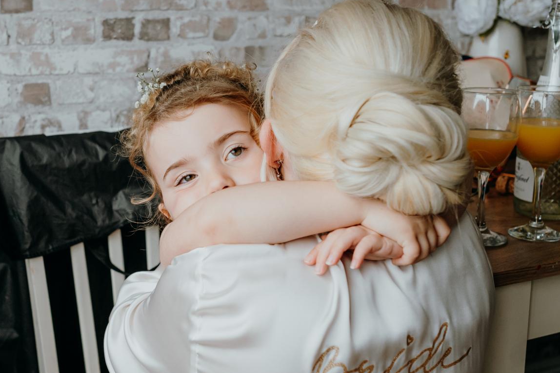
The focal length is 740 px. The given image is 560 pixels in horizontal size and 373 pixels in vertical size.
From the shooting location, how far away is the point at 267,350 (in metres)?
0.82

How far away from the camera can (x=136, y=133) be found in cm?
132

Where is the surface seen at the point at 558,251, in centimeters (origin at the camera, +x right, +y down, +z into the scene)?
(46, 11, 131)

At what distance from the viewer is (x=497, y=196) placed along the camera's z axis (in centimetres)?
175

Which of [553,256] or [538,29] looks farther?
[538,29]

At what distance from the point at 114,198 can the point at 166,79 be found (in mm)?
352

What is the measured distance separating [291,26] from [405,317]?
1273 millimetres

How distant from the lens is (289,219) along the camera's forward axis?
87 cm

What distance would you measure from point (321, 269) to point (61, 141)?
88 centimetres

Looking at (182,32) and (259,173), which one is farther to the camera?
(182,32)

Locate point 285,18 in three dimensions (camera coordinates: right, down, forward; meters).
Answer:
(0.01, -0.45, 1.99)

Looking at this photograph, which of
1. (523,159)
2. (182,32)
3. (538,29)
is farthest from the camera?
(538,29)

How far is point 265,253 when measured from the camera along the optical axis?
860 mm

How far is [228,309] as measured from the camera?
83 cm

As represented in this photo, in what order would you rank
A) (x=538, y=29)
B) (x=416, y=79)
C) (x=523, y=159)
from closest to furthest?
(x=416, y=79), (x=523, y=159), (x=538, y=29)

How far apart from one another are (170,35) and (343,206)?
107cm

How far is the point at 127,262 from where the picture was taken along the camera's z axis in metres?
1.70

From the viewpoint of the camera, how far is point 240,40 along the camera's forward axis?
1.94 metres

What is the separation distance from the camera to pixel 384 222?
0.90 metres

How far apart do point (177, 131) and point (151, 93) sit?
0.55 feet

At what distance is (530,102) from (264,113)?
0.55 meters

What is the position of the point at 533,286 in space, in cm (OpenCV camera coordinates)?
(42, 16, 128)

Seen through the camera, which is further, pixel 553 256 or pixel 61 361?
pixel 61 361
